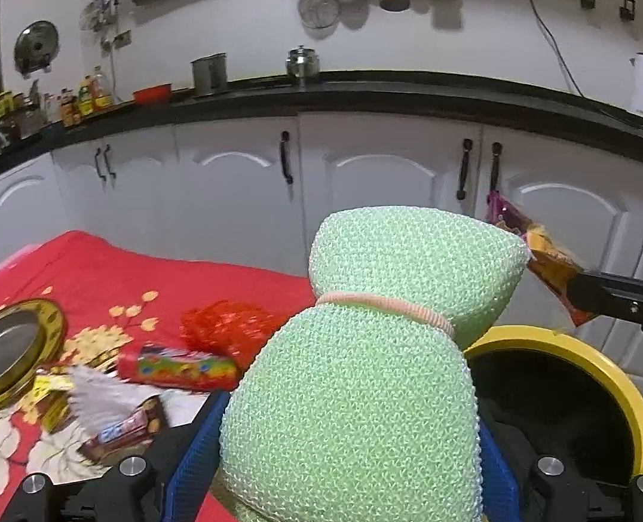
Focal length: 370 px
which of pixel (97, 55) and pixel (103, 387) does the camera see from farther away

Pixel (97, 55).

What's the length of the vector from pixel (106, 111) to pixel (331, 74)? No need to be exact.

33 in.

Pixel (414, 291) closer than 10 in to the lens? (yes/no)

Yes.

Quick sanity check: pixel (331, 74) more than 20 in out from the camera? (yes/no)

Yes.

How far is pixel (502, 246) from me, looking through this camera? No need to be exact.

5 in.

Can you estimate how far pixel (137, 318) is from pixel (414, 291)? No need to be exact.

13 in.

